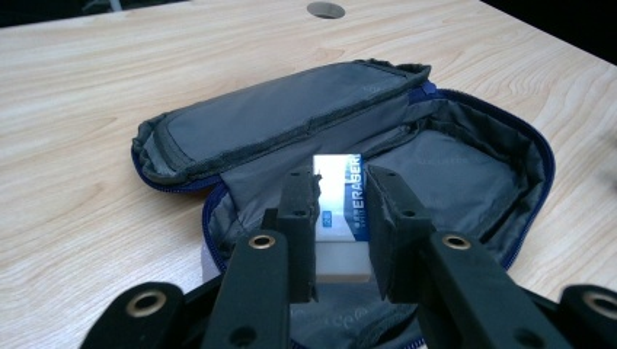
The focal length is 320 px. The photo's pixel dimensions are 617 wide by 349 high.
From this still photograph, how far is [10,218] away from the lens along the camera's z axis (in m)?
0.18

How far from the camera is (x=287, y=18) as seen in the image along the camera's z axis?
380 mm

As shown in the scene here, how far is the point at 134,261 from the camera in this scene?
6.89 inches

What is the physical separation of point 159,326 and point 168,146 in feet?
0.53

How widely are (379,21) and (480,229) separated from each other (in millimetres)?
316

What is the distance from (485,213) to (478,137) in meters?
0.07

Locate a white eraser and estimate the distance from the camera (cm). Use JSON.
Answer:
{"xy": [339, 211], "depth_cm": 9.8}

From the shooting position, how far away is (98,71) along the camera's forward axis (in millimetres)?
277

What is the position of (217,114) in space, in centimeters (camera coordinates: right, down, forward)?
(-6.3, -4.2, 21.9)

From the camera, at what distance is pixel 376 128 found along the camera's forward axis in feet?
0.76

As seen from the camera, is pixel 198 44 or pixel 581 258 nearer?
pixel 581 258

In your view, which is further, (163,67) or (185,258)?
(163,67)

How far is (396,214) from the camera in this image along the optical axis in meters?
0.08

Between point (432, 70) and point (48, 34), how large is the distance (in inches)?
15.33

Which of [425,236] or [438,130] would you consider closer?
[425,236]

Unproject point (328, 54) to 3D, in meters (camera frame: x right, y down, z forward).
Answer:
(0.021, -0.128, 0.335)

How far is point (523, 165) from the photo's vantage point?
0.691ft

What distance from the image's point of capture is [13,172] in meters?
0.20
